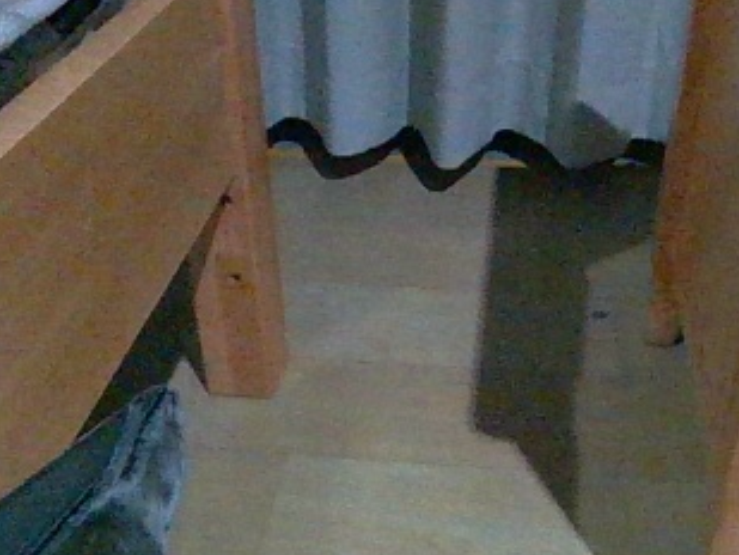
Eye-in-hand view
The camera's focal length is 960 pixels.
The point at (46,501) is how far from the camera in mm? 84 mm
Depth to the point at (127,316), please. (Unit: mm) 523 mm
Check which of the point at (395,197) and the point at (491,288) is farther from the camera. the point at (395,197)
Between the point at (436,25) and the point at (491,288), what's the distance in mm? 297 mm
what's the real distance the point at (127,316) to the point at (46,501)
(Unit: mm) 450 mm
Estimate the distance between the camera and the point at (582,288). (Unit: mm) 1001 mm
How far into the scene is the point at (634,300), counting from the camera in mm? 979 mm
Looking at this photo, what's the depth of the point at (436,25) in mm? 1041 mm
